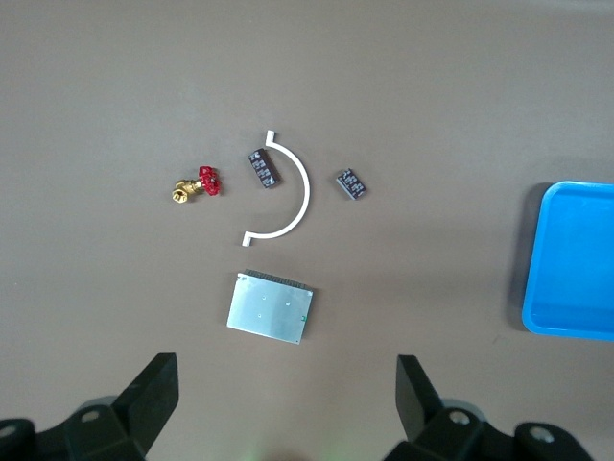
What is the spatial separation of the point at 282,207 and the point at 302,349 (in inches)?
10.24

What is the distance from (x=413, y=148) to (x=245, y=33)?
33.7cm

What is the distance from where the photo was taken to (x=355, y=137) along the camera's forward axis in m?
0.625

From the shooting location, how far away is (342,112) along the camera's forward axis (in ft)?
2.033

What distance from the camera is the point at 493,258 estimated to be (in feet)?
2.129

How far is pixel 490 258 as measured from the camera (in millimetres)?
649

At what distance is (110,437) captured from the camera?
0.093m

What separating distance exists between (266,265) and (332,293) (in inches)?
5.03

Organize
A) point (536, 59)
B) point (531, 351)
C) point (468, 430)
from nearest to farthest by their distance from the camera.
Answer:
point (468, 430), point (536, 59), point (531, 351)

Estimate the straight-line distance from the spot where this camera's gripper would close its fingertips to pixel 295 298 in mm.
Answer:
468

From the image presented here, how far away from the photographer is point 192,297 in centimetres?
67.1

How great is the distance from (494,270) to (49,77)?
83.2cm

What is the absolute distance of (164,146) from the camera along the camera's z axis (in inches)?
24.95

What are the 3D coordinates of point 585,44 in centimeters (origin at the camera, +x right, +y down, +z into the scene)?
(44.5, -30.6, 59.7)

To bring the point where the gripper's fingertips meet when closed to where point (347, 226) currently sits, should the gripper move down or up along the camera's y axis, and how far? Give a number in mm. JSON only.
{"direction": "up", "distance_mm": 77}

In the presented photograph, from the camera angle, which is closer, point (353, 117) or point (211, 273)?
point (353, 117)

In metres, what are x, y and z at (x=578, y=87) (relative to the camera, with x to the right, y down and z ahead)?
(0.441, -0.241, 0.606)

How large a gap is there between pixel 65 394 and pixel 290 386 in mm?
430

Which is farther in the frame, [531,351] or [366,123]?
[531,351]

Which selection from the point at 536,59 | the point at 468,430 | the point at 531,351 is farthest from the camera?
the point at 531,351

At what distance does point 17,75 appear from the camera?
0.621 m

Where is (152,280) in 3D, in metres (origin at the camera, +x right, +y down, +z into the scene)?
(-0.285, 0.084, 0.668)

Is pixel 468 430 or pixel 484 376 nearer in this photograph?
pixel 468 430

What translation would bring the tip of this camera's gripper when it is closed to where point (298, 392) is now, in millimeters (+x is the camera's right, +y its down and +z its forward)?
(-11, 232, 529)

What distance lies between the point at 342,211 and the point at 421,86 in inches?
9.57

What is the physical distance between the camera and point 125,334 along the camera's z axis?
684 millimetres

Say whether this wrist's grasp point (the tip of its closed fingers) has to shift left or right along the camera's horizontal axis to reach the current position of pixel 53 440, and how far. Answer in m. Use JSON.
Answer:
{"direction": "left", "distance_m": 0.060}
